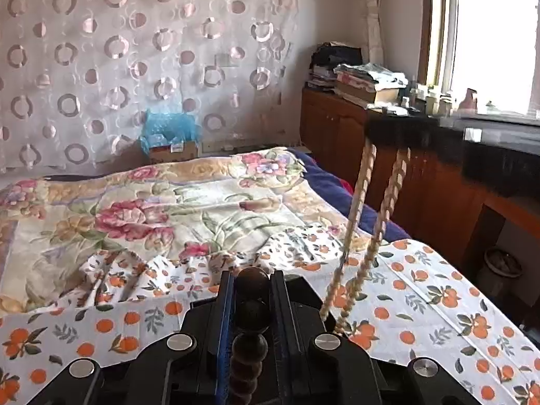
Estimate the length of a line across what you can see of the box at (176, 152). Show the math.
Real size ~ 30.2 cm
Edge pixels: (149, 158), (198, 148)
Apparent size = sqrt((198 - 149)**2 + (158 - 148)**2) = 50 px
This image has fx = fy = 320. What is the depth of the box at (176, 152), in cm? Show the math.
Distance from the camera = focal length * real size / apparent size = 320 * 30.2 / 50 = 193.3 cm
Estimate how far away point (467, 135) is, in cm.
9.7
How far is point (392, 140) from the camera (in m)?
0.155
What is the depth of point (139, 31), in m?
1.642
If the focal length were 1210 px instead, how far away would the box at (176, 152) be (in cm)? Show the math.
Distance from the camera = focal length * real size / apparent size = 1210 * 30.2 / 50 = 730.8 cm
